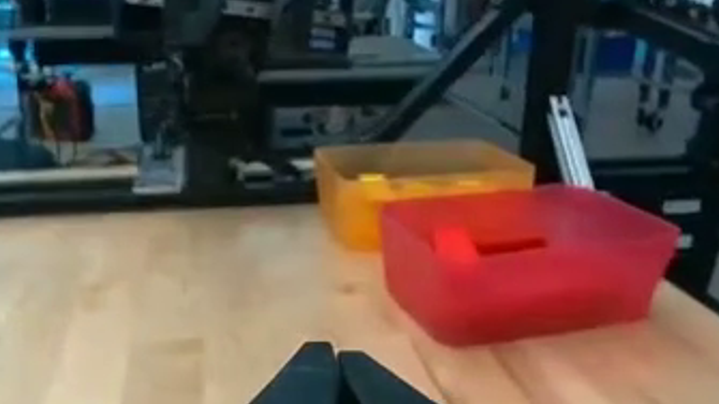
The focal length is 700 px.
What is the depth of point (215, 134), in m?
0.734
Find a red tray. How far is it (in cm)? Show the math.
Position in the image: (516, 265)
Edge pixels: (386, 278), (675, 249)
Span in the image = √((675 - 386)² + (278 - 249)²) = 290 px
Real span ≈ 19.7 cm
Depth = focal length × real span / span in the image = 700 × 19.7 / 290 = 47.6 cm
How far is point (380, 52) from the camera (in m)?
1.383
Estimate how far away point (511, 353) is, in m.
0.458
